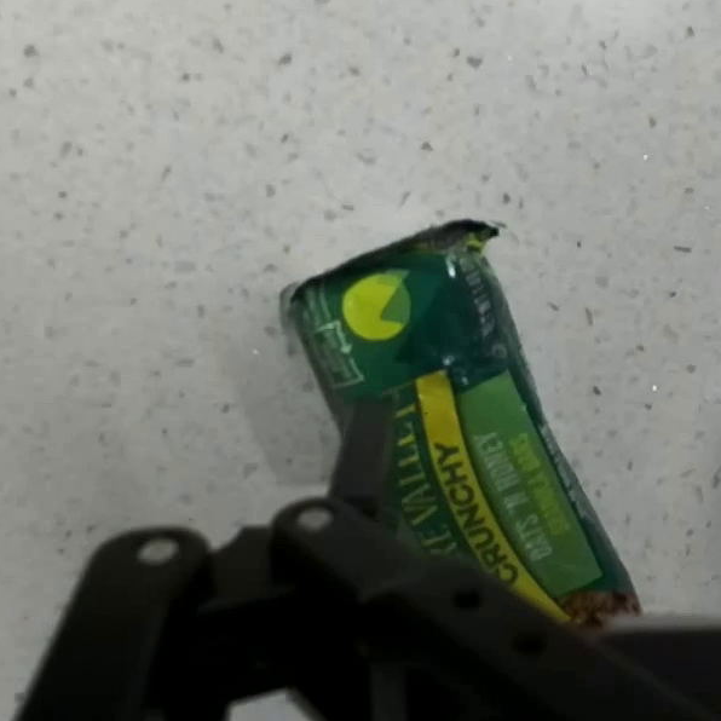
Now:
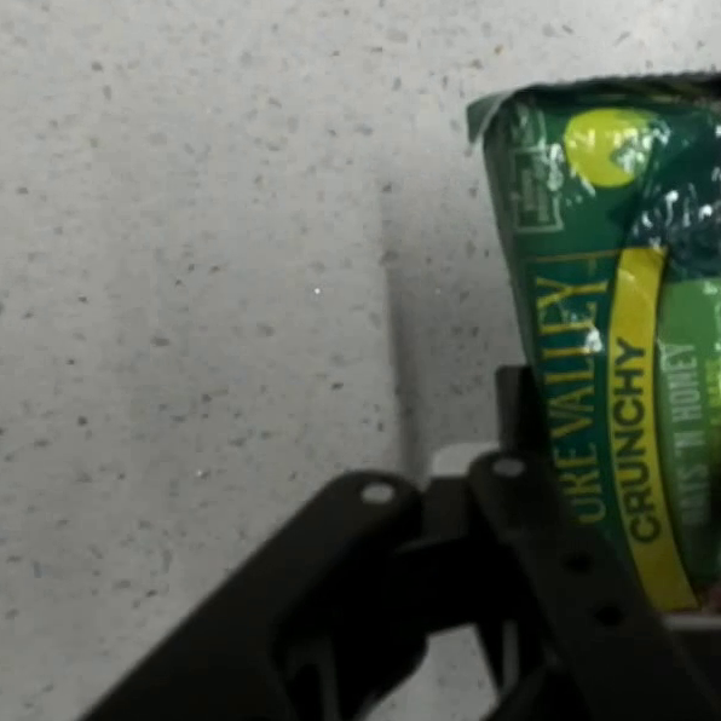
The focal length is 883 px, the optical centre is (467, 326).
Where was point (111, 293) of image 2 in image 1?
[6, 578]
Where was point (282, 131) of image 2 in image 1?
[108, 388]
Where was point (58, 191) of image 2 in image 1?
out of view
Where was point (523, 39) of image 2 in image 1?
[307, 231]
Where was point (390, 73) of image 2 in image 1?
[190, 303]
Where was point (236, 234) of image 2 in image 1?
[100, 493]
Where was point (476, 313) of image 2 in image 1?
hidden
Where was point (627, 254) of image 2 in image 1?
moved
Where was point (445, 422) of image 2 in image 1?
hidden
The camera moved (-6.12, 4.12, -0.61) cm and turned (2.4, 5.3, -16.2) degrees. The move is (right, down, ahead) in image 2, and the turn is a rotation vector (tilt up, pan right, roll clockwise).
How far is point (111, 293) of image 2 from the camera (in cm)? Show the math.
Same point in image 1: (6, 578)
Lens distortion: small
Corrected for the turn = (6, 578) rotated by (-2.4, -5.3, 16.2) degrees = (-171, 473)
Disparity in x = -171 − 111 = -282 px
Pixels from centre = -171 − 467 = -638 px
Depth = (focal length × move right − pixels from centre × move ahead) ÷ disparity = (883 × (-6.12) − (-638) × (-0.61)) ÷ (-282) = (-5403.96 − 389.18) ÷ (-282) = -5793.14 ÷ (-282) = 20.5 cm
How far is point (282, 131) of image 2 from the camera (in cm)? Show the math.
Same point in image 1: (108, 388)
Lens distortion: small
Corrected for the turn = (108, 388) rotated by (-2.4, -5.3, 16.2) degrees = (1, 309)
Disparity in x = 1 − 282 = -281 px
Pixels from centre = 1 − 467 = -466 px
Depth = (focal length × move right − pixels from centre × move ahead) ÷ disparity = (883 × (-6.12) − (-466) × (-0.61)) ÷ (-281) = (-5403.96 − 284.26) ÷ (-281) = -5688.22 ÷ (-281) = 20.2 cm
